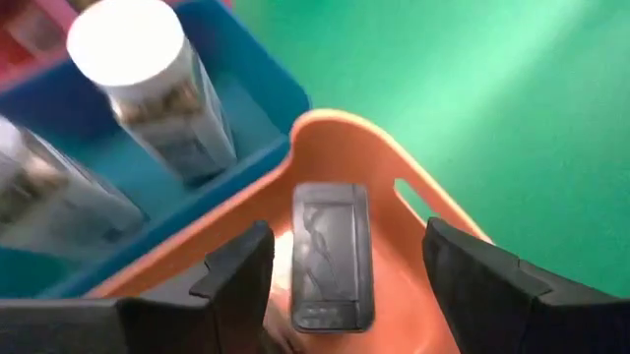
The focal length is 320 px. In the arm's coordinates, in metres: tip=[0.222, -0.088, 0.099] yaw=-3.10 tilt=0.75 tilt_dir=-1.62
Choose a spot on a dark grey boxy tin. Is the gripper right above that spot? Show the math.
Dark grey boxy tin: at (331, 257)
Spot straight below the gripper: (344, 240)
Error right in the image ≈ -0.005 m
Error up in the image ≈ -0.006 m
Image right, in the arm's axes = (cos(yaw), sin(yaw)) = (cos(-3.10), sin(-3.10)) = (-0.999, -0.042)
Image up, in the arm's axes = (-sin(yaw), cos(yaw)) = (0.042, -0.999)
Move = error right × image right + error up × image up = -0.005 × (-0.999, -0.042) + (-0.006) × (0.042, -0.999) = (0.005, 0.006) m
New position = tip + move = (0.222, -0.088) + (0.005, 0.006) = (0.227, -0.082) m
Length of the move = √(0.005² + 0.006²) = 0.008 m
Lined up (within 0.02 m)? 0.008 < 0.02, so yes
